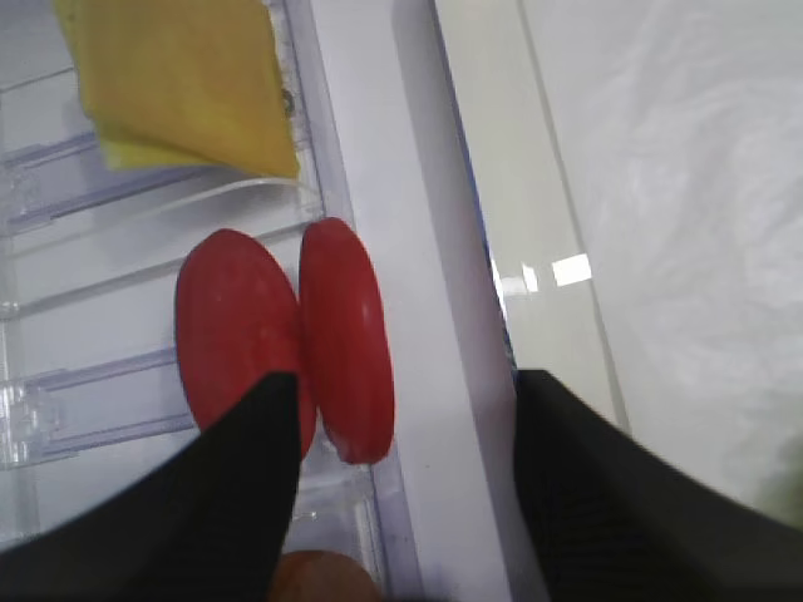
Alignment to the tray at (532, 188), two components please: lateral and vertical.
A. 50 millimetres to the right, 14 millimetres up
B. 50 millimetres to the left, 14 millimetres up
A.
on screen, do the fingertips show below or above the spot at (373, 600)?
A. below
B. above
B.
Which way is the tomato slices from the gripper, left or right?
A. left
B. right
A.
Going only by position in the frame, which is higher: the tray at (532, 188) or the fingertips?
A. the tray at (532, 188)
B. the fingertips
A.
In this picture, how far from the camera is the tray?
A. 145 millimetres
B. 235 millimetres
B.
